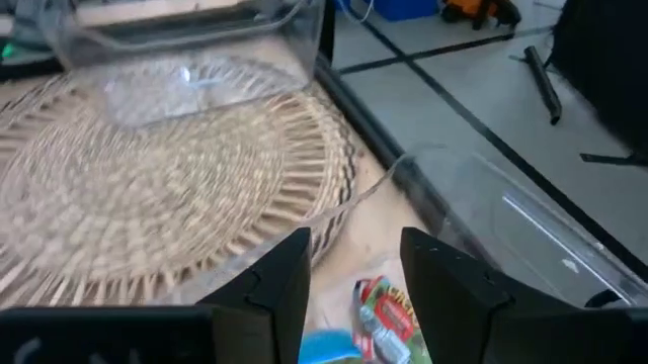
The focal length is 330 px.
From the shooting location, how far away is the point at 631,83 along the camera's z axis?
1.58m

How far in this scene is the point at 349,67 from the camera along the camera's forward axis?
199.5cm

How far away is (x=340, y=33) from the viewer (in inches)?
89.27

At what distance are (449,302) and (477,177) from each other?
0.431 ft

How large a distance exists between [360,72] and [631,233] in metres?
1.49

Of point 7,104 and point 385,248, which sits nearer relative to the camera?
point 385,248

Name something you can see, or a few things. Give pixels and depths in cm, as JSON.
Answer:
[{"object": "reddish bar", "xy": [383, 313], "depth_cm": 20.5}]

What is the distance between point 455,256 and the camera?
0.08 metres

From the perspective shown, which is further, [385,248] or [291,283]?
[385,248]

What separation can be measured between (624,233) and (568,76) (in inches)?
42.50

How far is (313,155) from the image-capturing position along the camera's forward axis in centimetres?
31.8

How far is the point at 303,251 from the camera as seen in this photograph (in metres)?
0.09

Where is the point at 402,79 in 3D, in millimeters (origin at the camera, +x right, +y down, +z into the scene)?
(448, -623, 1933)

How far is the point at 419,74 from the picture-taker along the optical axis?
198.0 centimetres

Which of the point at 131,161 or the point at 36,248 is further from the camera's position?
the point at 131,161

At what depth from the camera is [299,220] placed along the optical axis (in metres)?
0.27

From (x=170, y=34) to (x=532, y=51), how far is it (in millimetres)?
2348

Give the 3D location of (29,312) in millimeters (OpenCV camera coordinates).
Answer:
(-32, 14, 35)
